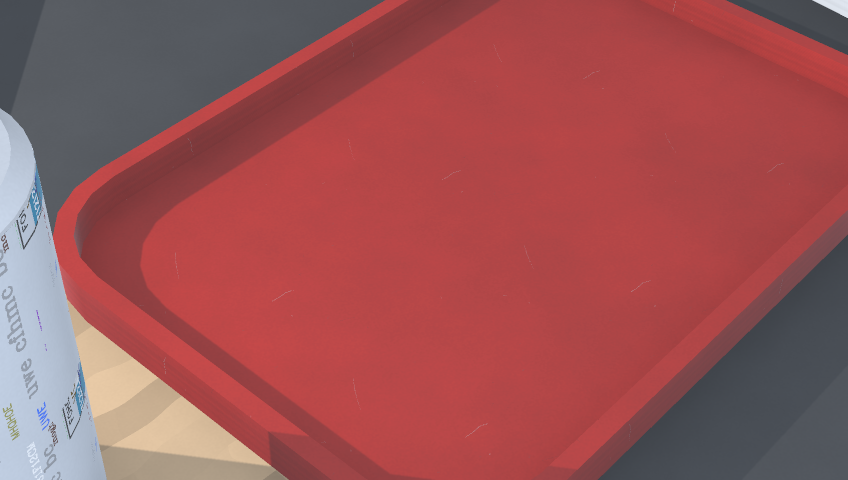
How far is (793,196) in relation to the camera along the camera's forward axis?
46.0cm

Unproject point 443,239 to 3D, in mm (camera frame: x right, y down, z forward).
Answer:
(6, 0, 442)

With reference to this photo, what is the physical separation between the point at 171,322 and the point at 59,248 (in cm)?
4.1

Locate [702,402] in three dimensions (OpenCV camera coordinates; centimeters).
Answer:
(7.9, 4.6, 40.1)

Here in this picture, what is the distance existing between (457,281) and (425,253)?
0.016 m

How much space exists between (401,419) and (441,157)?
0.114 metres

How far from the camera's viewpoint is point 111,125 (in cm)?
49.0

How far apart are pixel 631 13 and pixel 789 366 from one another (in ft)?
0.580

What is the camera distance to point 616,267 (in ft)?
1.424

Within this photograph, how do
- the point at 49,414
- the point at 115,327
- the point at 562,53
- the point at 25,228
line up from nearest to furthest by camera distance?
1. the point at 25,228
2. the point at 49,414
3. the point at 115,327
4. the point at 562,53

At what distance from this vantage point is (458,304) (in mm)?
422

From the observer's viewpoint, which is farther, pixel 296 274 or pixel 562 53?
pixel 562 53

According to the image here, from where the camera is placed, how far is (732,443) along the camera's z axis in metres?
0.390

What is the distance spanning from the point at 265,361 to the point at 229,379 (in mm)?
22

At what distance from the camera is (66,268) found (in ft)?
1.358

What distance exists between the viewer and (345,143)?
1.564ft

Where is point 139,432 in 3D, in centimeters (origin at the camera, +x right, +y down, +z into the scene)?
(-7.8, 5.3, 38.8)

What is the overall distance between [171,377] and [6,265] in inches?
4.87

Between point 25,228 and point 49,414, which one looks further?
point 49,414

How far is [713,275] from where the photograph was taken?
432 mm

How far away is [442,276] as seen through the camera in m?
0.430

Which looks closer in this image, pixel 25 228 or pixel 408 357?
pixel 25 228

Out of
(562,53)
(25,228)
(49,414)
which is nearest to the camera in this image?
(25,228)
